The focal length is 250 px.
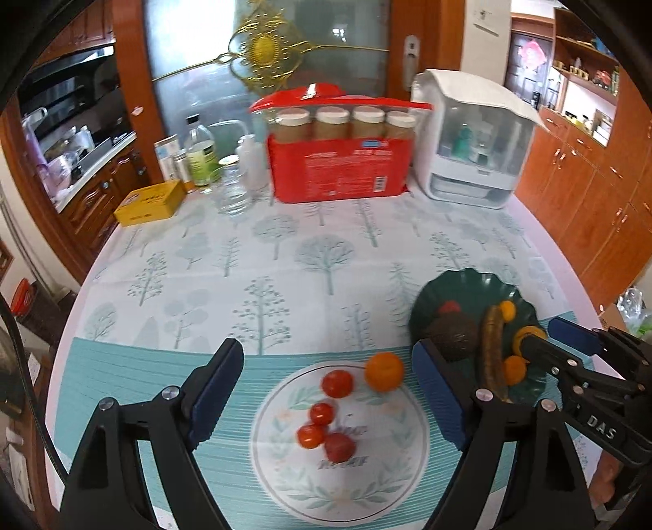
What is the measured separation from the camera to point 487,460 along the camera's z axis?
4.2cm

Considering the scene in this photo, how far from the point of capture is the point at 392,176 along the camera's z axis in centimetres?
46.9

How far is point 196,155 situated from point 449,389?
1.976 ft

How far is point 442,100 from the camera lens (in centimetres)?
34.0

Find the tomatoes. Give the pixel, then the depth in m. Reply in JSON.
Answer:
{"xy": [338, 383], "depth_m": 0.251}

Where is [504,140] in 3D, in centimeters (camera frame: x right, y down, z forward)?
(39.1, -29.3, 37.9)

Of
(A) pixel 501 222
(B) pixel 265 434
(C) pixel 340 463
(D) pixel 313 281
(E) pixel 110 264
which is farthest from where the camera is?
(A) pixel 501 222

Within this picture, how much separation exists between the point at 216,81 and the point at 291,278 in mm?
535

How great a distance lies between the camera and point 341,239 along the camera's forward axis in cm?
42.8

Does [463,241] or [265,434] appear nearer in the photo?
[265,434]

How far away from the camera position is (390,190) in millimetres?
502

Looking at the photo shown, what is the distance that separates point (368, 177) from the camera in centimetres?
46.4

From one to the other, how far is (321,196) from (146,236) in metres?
0.40

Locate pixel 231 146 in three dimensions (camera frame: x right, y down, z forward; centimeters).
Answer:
(-22.3, -30.9, 51.6)

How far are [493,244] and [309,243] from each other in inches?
14.56

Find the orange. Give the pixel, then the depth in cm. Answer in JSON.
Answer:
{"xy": [384, 371], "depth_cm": 25.0}

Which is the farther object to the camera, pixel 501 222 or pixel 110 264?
pixel 501 222

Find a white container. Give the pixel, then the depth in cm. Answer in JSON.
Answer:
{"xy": [472, 143], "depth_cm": 40.4}

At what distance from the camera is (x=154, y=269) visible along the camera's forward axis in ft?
1.28

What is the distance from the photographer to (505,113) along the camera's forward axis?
1.080 ft

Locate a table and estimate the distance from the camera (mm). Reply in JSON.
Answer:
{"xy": [284, 261], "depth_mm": 397}

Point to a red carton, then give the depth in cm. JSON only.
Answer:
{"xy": [338, 174], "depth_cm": 44.9}

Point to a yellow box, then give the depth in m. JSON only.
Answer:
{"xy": [148, 203], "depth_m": 0.458}
